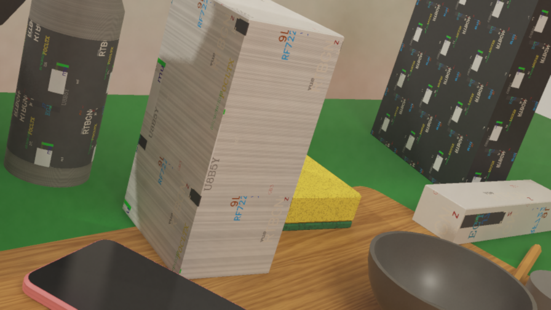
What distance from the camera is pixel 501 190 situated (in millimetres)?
674

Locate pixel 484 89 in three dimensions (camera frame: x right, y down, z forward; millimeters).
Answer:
(211, -66, 707)

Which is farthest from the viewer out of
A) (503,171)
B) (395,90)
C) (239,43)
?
(395,90)

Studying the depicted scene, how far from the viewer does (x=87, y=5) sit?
1.491 ft

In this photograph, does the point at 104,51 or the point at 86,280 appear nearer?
the point at 86,280

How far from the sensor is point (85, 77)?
47.3 cm

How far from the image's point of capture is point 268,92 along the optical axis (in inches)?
15.75

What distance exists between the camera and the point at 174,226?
43.0cm

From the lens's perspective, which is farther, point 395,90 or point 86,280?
point 395,90

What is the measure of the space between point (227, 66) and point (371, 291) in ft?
0.645

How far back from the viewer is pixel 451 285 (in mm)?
490

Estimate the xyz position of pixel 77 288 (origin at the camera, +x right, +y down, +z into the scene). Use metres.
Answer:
(-0.106, 0.071, 0.373)

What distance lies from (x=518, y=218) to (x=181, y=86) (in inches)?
15.11

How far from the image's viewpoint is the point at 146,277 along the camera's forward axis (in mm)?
402

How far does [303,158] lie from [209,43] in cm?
9.3

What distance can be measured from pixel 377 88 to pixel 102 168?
2.730ft

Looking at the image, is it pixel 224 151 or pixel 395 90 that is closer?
pixel 224 151

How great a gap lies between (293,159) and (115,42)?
15.5 cm

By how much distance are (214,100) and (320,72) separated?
0.066 meters

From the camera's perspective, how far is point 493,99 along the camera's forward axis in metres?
0.694

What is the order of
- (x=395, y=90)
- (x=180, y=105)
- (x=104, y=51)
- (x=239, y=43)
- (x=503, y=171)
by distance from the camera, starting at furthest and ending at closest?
(x=395, y=90)
(x=503, y=171)
(x=104, y=51)
(x=180, y=105)
(x=239, y=43)

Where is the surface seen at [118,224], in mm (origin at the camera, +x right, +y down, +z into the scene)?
(-106, 47, 471)

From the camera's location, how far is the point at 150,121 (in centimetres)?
46.2
